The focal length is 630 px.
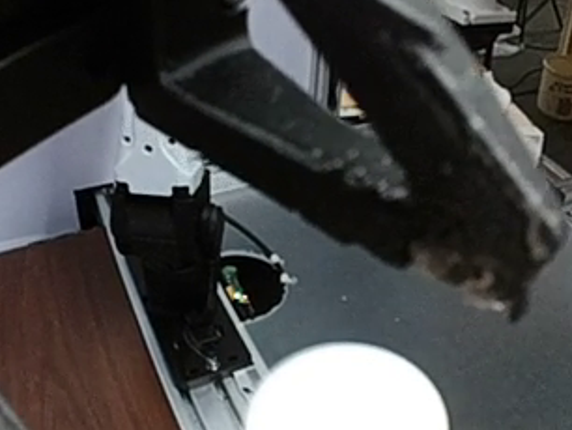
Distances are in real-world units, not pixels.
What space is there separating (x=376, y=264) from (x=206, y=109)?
1.838 ft

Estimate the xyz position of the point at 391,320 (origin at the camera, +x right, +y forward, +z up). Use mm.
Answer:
(98, 574, -98)

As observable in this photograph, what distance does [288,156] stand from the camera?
0.079m

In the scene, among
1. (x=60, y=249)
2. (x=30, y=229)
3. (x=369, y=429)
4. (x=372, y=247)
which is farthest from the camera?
(x=30, y=229)

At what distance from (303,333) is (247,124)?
0.490 meters

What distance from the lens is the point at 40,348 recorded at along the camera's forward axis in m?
0.537

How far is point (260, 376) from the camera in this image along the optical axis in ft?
1.699

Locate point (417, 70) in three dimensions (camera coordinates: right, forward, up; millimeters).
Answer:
(12, 54, 13)

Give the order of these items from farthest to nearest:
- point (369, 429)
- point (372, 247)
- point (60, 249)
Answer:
point (60, 249), point (372, 247), point (369, 429)

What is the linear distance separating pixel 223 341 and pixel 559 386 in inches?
11.82

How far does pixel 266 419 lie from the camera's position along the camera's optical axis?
4.6 centimetres

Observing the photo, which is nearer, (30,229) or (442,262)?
(442,262)

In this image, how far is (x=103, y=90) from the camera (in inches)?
4.18

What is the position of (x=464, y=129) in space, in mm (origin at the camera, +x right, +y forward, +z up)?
(15, 53, 7)

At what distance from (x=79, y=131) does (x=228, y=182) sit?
0.182 metres

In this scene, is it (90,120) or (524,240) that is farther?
(90,120)

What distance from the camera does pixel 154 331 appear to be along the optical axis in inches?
21.86

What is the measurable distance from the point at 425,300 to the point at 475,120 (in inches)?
22.10

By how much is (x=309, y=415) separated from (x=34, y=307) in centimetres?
59.2

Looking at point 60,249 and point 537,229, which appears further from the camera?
point 60,249

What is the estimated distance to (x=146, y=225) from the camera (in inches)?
18.51

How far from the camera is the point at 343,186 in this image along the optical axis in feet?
0.238

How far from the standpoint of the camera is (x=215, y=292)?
563mm
